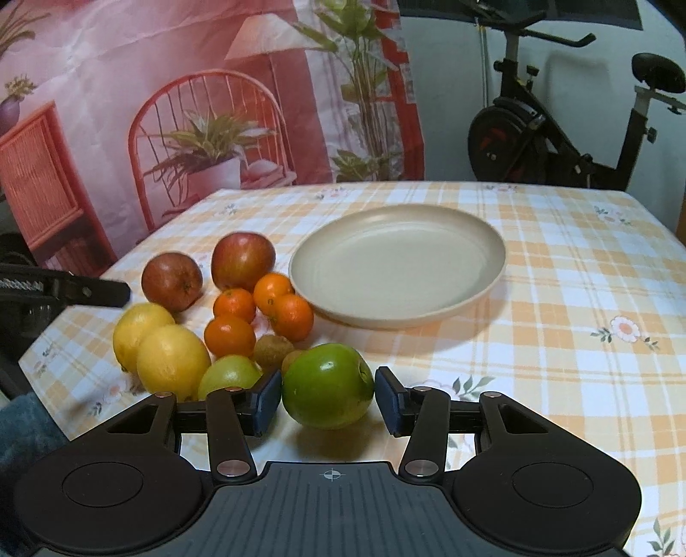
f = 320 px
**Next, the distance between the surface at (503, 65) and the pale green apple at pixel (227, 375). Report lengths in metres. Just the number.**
1.409

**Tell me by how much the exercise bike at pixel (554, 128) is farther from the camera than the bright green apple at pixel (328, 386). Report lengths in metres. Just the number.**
0.700

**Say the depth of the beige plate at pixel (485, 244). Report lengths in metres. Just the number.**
0.271

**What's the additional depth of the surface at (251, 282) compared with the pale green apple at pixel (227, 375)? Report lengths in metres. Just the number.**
0.113

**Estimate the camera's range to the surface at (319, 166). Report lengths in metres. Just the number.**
0.869

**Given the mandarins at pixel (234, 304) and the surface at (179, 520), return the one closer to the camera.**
surface at (179, 520)

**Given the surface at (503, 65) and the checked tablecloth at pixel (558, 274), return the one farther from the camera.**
surface at (503, 65)

